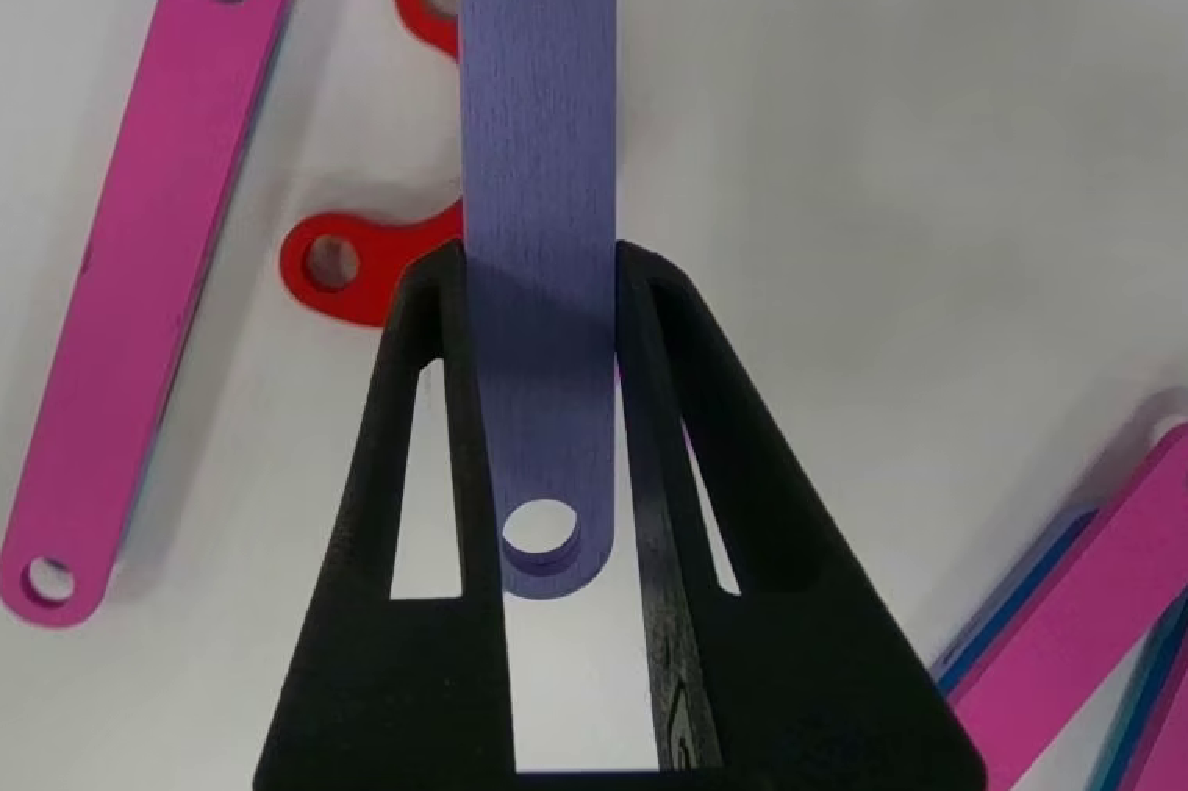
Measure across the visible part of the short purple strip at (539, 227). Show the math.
Actual size ≈ 1.9 cm
Edges: (463, 227), (615, 227)
Size in pixels = 615 - 463 = 152 px
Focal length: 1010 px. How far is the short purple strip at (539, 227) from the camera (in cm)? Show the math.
Depth = focal length · actual size / size in pixels = 1010 · 1.9 / 152 = 12.6 cm
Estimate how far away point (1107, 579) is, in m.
0.18
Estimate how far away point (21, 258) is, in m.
0.18
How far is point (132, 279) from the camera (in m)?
0.17
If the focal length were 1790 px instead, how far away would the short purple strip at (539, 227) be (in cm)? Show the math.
Depth = focal length · actual size / size in pixels = 1790 · 1.9 / 152 = 22.4 cm
